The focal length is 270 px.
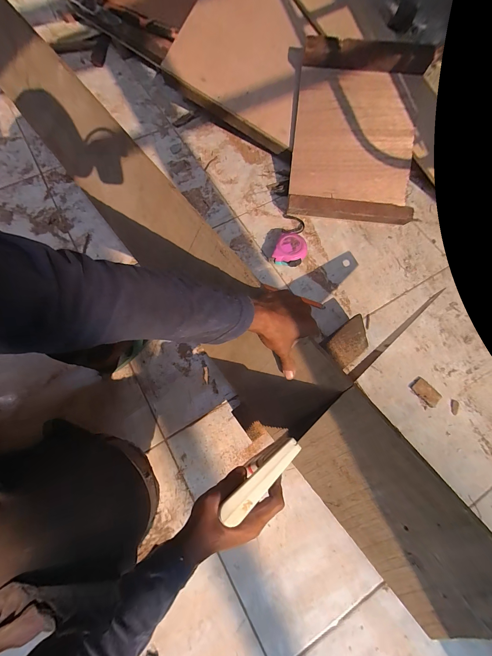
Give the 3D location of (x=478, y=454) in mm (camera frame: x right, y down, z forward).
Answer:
(469, 254, 538)

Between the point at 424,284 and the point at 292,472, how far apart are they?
54.2 centimetres

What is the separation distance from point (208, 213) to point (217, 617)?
0.84 meters

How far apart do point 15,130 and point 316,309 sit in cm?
101.4

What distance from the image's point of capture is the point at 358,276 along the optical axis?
0.66 metres

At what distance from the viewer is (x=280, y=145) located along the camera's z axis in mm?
727

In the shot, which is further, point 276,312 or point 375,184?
point 375,184

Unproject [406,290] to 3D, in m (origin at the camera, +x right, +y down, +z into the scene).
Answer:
(0.393, -0.092, 0.655)

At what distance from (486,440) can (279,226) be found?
661 mm

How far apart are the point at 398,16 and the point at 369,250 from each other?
3.537ft

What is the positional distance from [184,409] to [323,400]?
0.941ft

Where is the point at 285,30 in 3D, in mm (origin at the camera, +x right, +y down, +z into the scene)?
(109, -820, 738)

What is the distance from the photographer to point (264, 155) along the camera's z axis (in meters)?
0.79

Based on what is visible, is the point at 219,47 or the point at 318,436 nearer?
the point at 318,436

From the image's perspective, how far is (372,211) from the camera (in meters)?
0.69

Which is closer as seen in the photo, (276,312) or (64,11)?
(276,312)

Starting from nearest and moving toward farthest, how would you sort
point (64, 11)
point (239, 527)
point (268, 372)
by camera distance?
point (239, 527)
point (268, 372)
point (64, 11)

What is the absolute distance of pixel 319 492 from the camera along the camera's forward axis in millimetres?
454

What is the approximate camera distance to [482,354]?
60.5 centimetres

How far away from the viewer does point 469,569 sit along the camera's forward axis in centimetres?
35.2

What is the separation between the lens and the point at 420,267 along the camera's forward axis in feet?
2.22

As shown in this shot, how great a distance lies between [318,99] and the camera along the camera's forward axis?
0.69 metres

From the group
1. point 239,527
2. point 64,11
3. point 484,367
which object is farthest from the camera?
point 64,11
